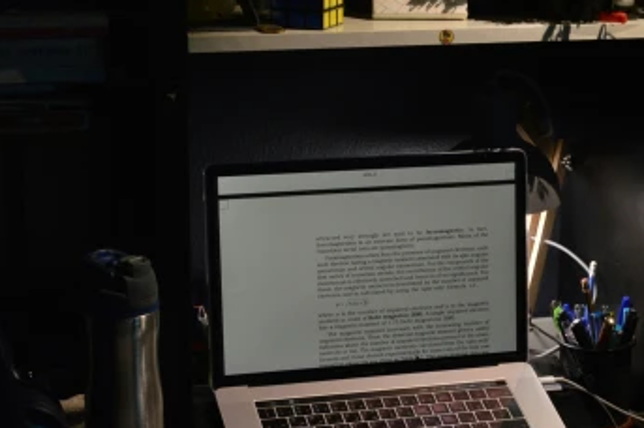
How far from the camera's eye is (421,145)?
7.18 feet

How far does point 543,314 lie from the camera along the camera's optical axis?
7.50 ft

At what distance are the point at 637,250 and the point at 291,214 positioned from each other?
535 mm

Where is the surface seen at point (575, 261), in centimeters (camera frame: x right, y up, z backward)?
(39, -7, -215)

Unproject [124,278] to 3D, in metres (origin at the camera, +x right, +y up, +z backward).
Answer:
(-0.21, -0.07, -1.57)

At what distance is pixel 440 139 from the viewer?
2.19 meters

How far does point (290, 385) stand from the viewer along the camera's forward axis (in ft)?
6.02

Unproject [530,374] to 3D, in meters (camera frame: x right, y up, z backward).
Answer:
(0.28, -0.21, -1.87)

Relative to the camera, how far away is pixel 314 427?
175 centimetres

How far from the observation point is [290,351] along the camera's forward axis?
1.83 meters

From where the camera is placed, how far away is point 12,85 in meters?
1.66

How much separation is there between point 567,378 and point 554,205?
244 mm

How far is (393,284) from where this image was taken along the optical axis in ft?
6.07

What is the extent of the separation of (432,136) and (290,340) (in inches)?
19.8

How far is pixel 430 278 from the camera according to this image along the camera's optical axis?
6.10 ft

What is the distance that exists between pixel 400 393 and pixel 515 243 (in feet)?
0.83

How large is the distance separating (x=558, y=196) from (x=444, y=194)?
27 cm

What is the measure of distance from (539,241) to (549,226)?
0.12 ft
